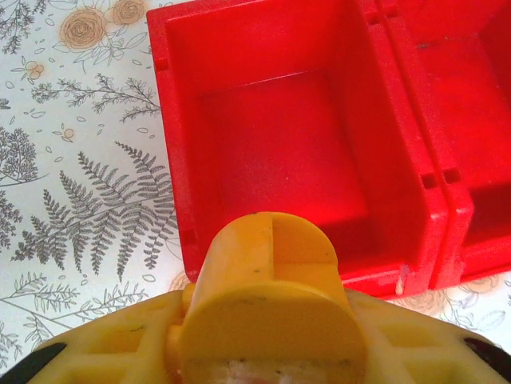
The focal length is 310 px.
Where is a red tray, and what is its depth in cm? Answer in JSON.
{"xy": [290, 118], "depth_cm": 22.9}
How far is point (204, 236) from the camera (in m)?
0.15
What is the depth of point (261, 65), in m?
0.21
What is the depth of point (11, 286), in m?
0.22
